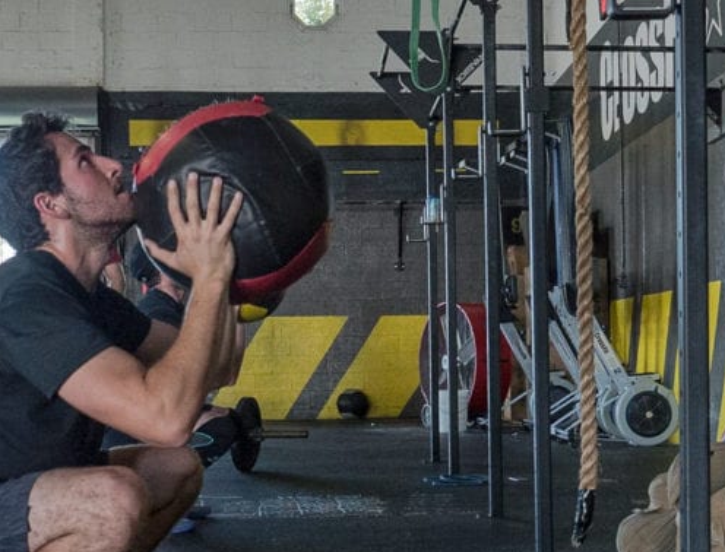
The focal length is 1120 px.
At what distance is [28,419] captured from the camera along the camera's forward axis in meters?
1.75

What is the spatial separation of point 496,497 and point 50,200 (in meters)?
2.38

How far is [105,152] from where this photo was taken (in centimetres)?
881

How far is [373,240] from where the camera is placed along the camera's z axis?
9171 mm

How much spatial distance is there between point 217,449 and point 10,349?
3.11 m

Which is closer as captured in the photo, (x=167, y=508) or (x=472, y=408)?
(x=167, y=508)

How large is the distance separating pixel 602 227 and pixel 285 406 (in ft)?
9.70

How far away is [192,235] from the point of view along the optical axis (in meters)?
1.68

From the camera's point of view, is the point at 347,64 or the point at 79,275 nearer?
the point at 79,275

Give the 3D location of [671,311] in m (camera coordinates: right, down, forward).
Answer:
(1.72, 0.20, 6.25)

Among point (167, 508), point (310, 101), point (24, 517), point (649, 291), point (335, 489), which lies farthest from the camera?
point (310, 101)

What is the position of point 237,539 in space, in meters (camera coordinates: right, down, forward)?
(-0.40, 0.84, 3.50)

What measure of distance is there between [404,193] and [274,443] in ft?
9.30

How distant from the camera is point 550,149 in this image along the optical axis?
735cm

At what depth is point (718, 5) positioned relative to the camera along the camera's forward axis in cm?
528

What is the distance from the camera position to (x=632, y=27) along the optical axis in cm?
671

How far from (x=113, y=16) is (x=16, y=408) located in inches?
307

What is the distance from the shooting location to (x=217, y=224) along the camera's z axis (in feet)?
5.50

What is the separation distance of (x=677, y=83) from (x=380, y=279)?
7.24 m

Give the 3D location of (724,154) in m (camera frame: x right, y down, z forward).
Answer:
(1.72, -0.57, 5.42)

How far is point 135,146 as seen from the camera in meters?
8.92

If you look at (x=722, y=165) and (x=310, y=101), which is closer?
(x=722, y=165)

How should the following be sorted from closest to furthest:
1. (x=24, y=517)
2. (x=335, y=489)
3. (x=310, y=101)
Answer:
1. (x=24, y=517)
2. (x=335, y=489)
3. (x=310, y=101)
